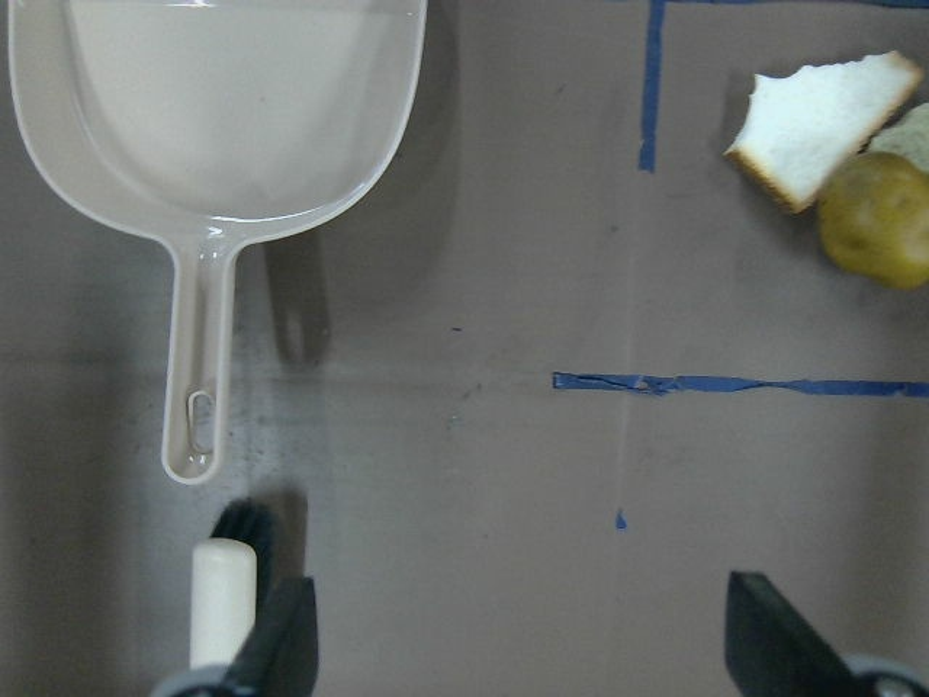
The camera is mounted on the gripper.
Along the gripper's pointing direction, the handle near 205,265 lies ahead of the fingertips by 21.6 cm.
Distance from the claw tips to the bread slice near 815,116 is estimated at 36.8 cm.
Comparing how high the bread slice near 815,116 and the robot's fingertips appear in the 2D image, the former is higher.
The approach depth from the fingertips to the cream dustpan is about 27.0 cm.
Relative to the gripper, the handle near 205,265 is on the left.
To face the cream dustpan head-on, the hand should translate 17.2 cm to the left and 17.1 cm up.
